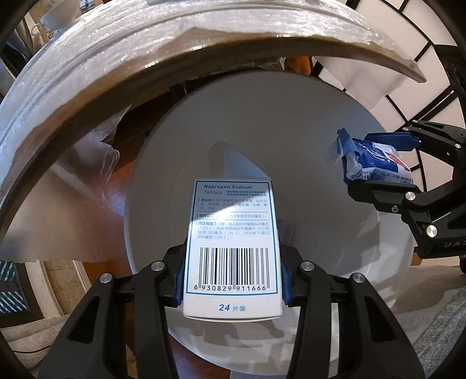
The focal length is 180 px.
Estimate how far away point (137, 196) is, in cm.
11.2
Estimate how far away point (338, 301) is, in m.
0.059
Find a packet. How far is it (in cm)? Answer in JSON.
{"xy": [375, 163], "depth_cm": 8.6}
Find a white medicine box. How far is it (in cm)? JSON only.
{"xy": [231, 248], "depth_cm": 7.8}
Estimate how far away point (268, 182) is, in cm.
9.9
